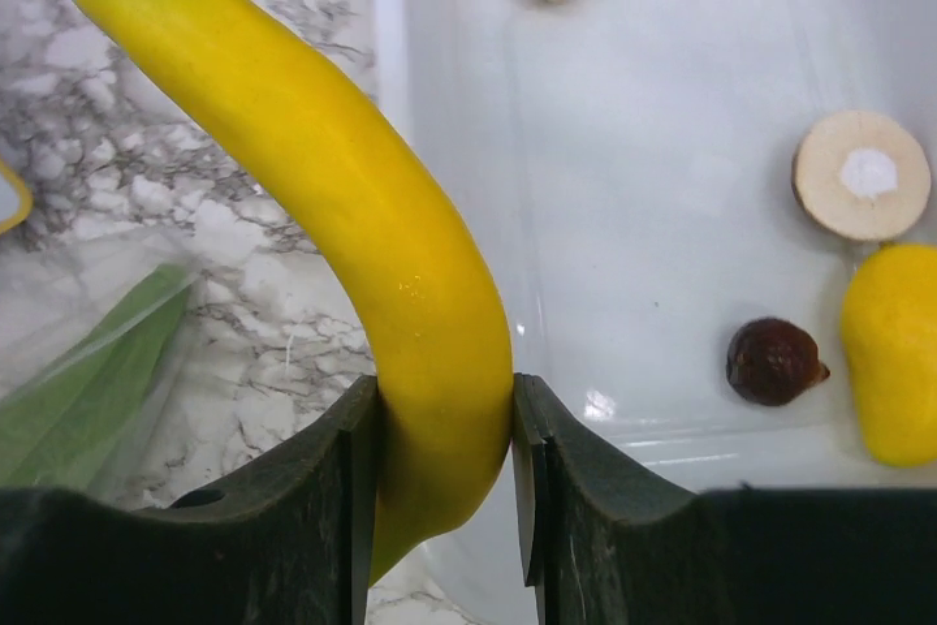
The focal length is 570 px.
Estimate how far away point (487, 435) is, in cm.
13.3
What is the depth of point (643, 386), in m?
0.348
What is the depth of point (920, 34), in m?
0.320
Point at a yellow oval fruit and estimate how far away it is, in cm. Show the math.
Location: (911, 339)
Edge pixels: (893, 246), (935, 459)
Apparent size = sqrt((935 - 893)^2 + (459 - 246)^2) = 217 px
Actual size ≈ 11.5 cm
Depth = focal length * actual size / apparent size = 570 * 11.5 / 217 = 30.2 cm
